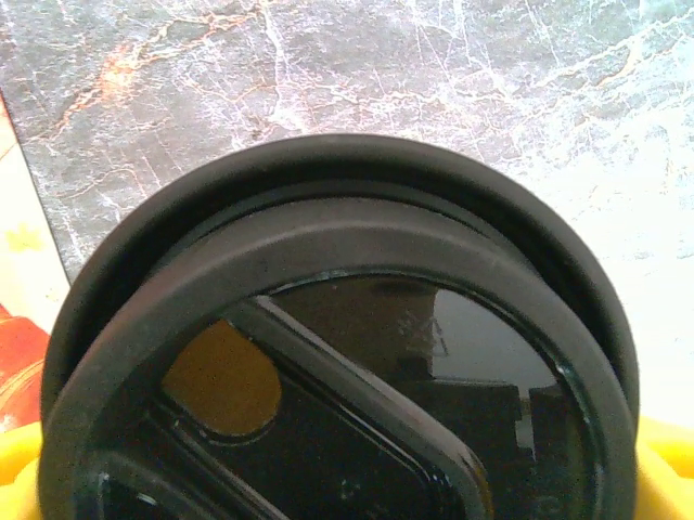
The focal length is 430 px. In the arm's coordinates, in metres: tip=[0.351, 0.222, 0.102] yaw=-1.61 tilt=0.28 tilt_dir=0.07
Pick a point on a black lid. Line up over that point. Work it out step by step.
Black lid: pixel (347, 325)
Going straight down, the gripper lands at: (353, 415)
Error right in the image ≈ 0.000 m
Error up in the image ≈ 0.028 m
Image right, in the arm's axes = (cos(yaw), sin(yaw)) = (cos(-1.61), sin(-1.61)) = (-0.039, -0.999)
Image up, in the arm's axes = (-sin(yaw), cos(yaw)) = (0.999, -0.039)
Move = error right × image right + error up × image up = 0.000 × (-0.039, -0.999) + 0.028 × (0.999, -0.039) = (0.028, -0.001) m
Goal = tip + move = (0.351, 0.222) + (0.028, -0.001) = (0.379, 0.221) m
Length of the move = √(0.028² + (-0.001)²) = 0.028 m
Lined up already (within 0.02 m)? 0.028 ≥ 0.02, so no
